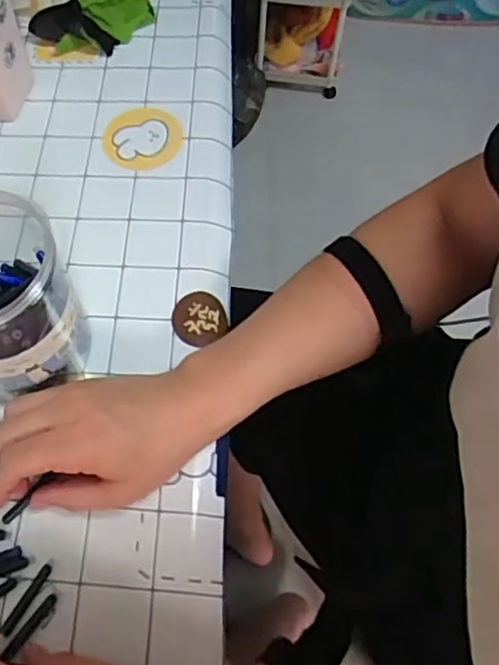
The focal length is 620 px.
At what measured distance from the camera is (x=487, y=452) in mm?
385

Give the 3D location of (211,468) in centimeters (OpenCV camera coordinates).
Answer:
(-3.1, 9.6, 47.9)

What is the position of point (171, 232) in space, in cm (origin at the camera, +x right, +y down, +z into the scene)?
(-7.2, -9.2, 55.1)

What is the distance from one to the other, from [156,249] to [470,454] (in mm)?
290

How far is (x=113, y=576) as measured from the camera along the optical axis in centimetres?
44.3

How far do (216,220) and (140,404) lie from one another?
0.695ft

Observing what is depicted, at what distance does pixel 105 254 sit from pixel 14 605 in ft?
0.898

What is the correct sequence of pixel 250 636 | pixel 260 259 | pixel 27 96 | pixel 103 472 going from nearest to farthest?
pixel 103 472
pixel 27 96
pixel 250 636
pixel 260 259

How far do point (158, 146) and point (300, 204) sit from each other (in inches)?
40.86

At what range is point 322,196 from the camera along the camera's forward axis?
5.286ft

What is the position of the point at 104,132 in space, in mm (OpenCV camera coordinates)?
(-149, -205, 600)

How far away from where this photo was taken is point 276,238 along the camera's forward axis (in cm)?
157.6

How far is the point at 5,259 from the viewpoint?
0.539 metres

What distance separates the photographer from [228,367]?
0.445 meters

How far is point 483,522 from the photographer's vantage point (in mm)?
384

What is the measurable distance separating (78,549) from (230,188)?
13.21 inches

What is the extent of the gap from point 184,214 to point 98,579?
300 millimetres

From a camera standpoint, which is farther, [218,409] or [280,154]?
[280,154]

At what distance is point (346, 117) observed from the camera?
1.640 metres

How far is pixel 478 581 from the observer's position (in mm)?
372

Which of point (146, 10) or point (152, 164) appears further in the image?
point (146, 10)

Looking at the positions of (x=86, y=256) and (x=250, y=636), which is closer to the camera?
(x=86, y=256)

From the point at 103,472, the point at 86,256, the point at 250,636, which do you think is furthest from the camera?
the point at 250,636
